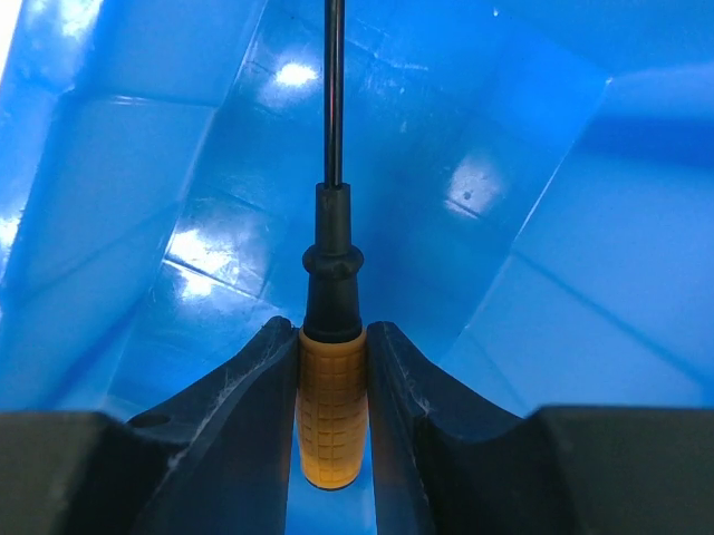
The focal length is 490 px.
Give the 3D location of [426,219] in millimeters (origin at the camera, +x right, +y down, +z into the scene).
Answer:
(27, -19, 192)

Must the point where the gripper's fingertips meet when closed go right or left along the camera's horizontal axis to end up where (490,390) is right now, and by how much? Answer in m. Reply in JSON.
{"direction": "right", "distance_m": 0.058}

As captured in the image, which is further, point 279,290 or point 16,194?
point 279,290

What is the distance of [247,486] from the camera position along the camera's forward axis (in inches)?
2.69

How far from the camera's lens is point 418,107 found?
0.585 feet

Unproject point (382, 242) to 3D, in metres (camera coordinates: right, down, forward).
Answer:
(0.010, -0.010, 0.193)

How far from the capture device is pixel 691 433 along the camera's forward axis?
3.3 cm

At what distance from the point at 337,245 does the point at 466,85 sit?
9.3 cm

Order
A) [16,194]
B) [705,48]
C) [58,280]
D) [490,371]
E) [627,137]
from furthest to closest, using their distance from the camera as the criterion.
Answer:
[490,371]
[627,137]
[705,48]
[58,280]
[16,194]

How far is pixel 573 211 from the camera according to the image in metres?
0.174

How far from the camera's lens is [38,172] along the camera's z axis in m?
0.072

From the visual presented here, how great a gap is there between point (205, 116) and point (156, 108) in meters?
0.056

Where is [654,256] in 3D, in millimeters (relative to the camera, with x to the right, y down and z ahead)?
(81, -3, 134)

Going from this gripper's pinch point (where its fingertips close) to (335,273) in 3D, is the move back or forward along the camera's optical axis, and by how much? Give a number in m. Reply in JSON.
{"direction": "back", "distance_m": 0.025}

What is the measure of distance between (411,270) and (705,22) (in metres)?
0.118

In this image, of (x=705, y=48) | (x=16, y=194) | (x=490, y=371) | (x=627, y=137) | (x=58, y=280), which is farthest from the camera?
(x=490, y=371)

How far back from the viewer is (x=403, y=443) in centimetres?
7.1

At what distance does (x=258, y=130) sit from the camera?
0.576ft

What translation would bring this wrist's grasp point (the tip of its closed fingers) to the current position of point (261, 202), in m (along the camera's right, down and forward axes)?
(-0.028, -0.043, 0.035)

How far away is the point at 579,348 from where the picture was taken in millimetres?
147

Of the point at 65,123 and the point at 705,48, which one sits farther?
the point at 705,48

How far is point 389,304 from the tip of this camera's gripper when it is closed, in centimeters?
5.7

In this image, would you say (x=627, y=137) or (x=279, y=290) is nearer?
(x=627, y=137)

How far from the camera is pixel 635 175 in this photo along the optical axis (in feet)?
0.504

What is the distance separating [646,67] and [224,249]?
0.529ft

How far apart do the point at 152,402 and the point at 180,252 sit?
0.070 metres

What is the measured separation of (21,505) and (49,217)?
0.218ft
